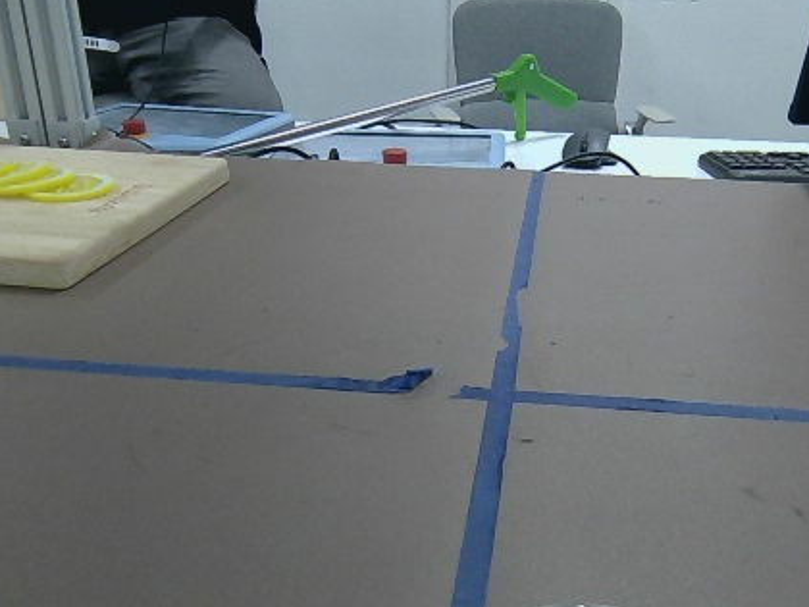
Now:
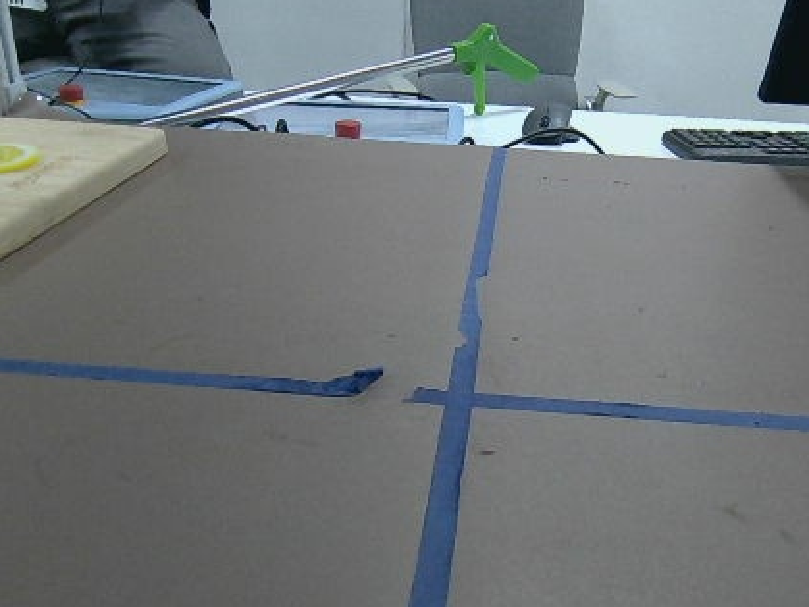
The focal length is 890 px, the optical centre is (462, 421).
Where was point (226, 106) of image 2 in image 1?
[280, 137]
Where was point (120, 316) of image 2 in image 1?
[195, 325]
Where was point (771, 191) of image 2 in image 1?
[799, 208]
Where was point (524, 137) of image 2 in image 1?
[564, 161]
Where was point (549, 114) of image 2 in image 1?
[588, 139]
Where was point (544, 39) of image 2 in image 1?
[583, 67]
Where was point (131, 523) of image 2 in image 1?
[214, 497]
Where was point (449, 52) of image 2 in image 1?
[491, 82]
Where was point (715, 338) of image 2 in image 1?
[740, 341]
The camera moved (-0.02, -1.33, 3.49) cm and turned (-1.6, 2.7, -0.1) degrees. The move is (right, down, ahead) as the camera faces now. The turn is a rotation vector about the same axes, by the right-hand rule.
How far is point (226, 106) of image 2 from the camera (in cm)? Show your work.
In image 1: (280, 137)
Lens distortion: small
With the camera's turn undone = (280, 137) rotated by (1.6, -2.7, 0.1) degrees = (234, 106)
Shift in x = 234 - 226 = 8 px, too small to triangulate
Depth ~ 103.1 cm
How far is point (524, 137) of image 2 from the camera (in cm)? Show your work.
In image 1: (564, 161)
Lens distortion: small
With the camera's turn undone = (564, 161) rotated by (1.6, -2.7, 0.1) degrees = (523, 135)
Shift in y = 135 - 137 = -2 px, too small to triangulate
Depth ~ 113.1 cm
